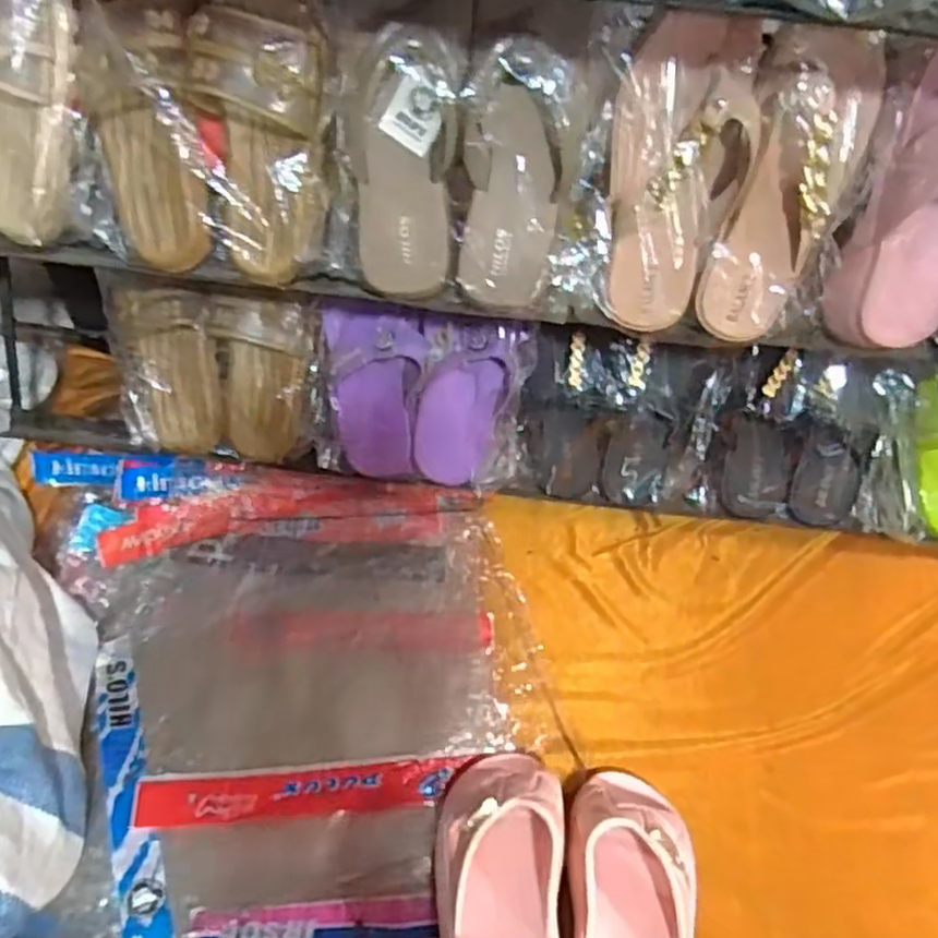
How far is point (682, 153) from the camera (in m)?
0.55
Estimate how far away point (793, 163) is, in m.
0.54
